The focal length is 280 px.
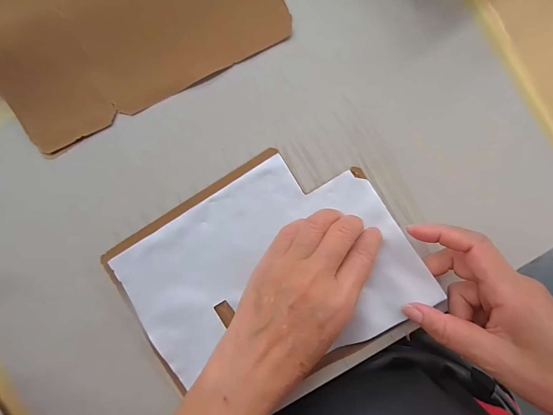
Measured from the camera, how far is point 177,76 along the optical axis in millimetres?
256

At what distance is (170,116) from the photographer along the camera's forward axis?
0.259 meters

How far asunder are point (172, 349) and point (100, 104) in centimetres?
22.8

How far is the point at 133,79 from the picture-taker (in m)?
0.253

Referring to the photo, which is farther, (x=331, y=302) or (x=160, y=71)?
(x=160, y=71)

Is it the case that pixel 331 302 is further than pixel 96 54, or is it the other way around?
pixel 96 54

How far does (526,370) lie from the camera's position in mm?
173

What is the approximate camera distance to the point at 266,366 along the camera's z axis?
18.0 centimetres

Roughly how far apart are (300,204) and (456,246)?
12.4cm

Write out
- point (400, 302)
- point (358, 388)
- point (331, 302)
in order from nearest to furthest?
point (331, 302)
point (400, 302)
point (358, 388)

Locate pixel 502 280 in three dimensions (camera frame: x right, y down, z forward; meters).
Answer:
(0.148, 0.048, 0.183)

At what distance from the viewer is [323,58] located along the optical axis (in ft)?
0.821

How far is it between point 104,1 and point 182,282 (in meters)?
0.261

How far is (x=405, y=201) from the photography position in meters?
0.255

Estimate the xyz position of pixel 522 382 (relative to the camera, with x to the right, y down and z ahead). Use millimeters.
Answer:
(154, 109, 175)

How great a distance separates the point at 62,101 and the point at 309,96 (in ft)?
0.710

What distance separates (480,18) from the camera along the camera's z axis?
0.246m

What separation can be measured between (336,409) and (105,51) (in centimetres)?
37.9

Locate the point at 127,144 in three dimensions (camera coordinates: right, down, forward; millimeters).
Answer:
(-143, -60, 268)

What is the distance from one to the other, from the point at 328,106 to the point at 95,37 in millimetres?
214

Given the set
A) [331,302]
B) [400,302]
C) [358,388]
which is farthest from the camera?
[358,388]

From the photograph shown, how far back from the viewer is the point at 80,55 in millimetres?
243

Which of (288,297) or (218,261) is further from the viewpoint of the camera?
(218,261)
